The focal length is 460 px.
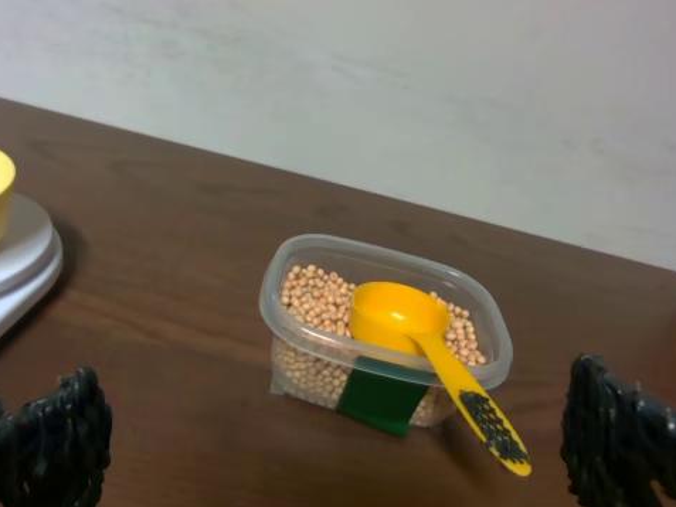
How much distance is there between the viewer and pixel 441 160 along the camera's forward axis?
1.991 ft

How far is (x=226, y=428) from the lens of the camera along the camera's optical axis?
27.0 cm

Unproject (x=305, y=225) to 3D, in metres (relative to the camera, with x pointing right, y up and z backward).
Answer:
(-0.036, 0.030, -0.502)

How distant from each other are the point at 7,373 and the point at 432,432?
0.870ft

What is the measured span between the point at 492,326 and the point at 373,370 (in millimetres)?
102

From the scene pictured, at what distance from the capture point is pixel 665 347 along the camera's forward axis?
1.619 feet

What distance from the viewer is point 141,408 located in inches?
10.49

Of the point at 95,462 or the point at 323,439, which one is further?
the point at 323,439

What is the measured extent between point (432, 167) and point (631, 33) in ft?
0.870

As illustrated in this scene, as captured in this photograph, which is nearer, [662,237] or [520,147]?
[520,147]

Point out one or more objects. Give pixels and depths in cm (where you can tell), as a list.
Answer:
- bright yellow scoop [410,323]: 29.1 cm
- clear tub [302,346]

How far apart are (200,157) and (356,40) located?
9.32 inches

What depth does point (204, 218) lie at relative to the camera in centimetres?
46.1

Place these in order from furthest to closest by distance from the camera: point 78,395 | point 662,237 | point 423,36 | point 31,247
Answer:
point 662,237 → point 423,36 → point 31,247 → point 78,395

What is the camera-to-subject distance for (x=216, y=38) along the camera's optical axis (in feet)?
1.738

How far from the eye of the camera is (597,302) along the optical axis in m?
0.541

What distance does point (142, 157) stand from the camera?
539 millimetres

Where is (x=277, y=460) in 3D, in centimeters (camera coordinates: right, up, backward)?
(-3.5, -11.8, -26.1)
